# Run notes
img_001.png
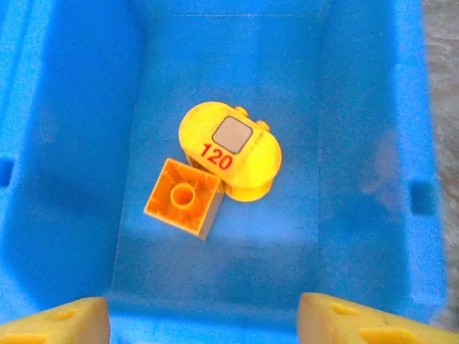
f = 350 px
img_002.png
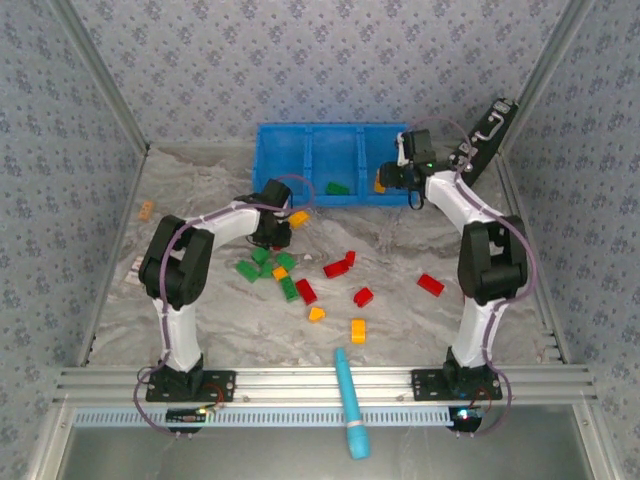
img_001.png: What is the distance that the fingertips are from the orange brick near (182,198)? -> The gap is 0.103 m.
